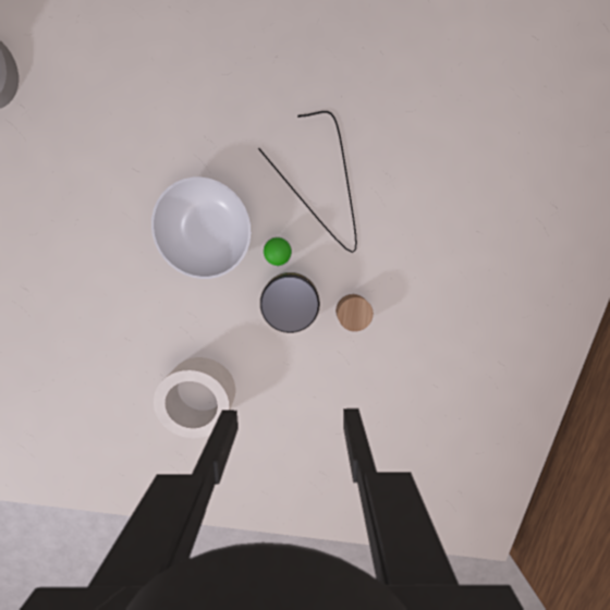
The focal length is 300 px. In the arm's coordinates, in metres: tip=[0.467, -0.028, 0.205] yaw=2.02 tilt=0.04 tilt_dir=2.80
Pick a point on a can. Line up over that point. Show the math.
Can: pixel (290, 303)
Where the gripper would land: (296, 303)
Offset right in the picture ≈ -0.008 m
Offset up in the picture ≈ -0.001 m
Picture right, in the arm's axes = (cos(yaw), sin(yaw)) = (cos(2.02), sin(2.02)) = (-0.434, 0.901)
Picture up, in the arm's axes = (-sin(yaw), cos(yaw)) = (-0.901, -0.434)
Move = offset right × picture right + offset up × picture up = -0.008 × (-0.434, 0.901) + (-0.001) × (-0.901, -0.434) = (0.004, -0.007) m
Goal = tip + move = (0.467, -0.028) + (0.004, -0.007) = (0.471, -0.035) m
Distance to move = √(0.004² + (-0.007)²) = 0.008 m
Already lined up (within 0.02 m)? 0.008 < 0.02, so yes
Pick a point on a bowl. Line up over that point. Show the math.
Bowl: pixel (200, 228)
Where the gripper would land: (296, 303)
Offset right in the picture ≈ -0.132 m
Offset up in the picture ≈ 0.104 m
Picture right, in the arm's axes = (cos(yaw), sin(yaw)) = (cos(2.02), sin(2.02)) = (-0.434, 0.901)
Picture up, in the arm's axes = (-sin(yaw), cos(yaw)) = (-0.901, -0.434)
Move = offset right × picture right + offset up × picture up = -0.132 × (-0.434, 0.901) + 0.104 × (-0.901, -0.434) = (-0.036, -0.164) m
Goal = tip + move = (0.467, -0.028) + (-0.036, -0.164) = (0.431, -0.192) m
Distance to move = √((-0.036)² + (-0.164)²) = 0.168 m
Already lined up (within 0.02 m)? 0.168 ≥ 0.02, so no
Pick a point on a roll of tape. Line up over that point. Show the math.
Roll of tape: pixel (187, 415)
Where the gripper would land: (296, 303)
Offset right in the picture ≈ -0.172 m
Offset up in the picture ≈ -0.179 m
Picture right, in the arm's axes = (cos(yaw), sin(yaw)) = (cos(2.02), sin(2.02)) = (-0.434, 0.901)
Picture up, in the arm's axes = (-sin(yaw), cos(yaw)) = (-0.901, -0.434)
Move = offset right × picture right + offset up × picture up = -0.172 × (-0.434, 0.901) + (-0.179) × (-0.901, -0.434) = (0.236, -0.077) m
Goal = tip + move = (0.467, -0.028) + (0.236, -0.077) = (0.703, -0.105) m
Distance to move = √(0.236² + (-0.077)²) = 0.248 m
Already lined up (within 0.02 m)? 0.248 ≥ 0.02, so no
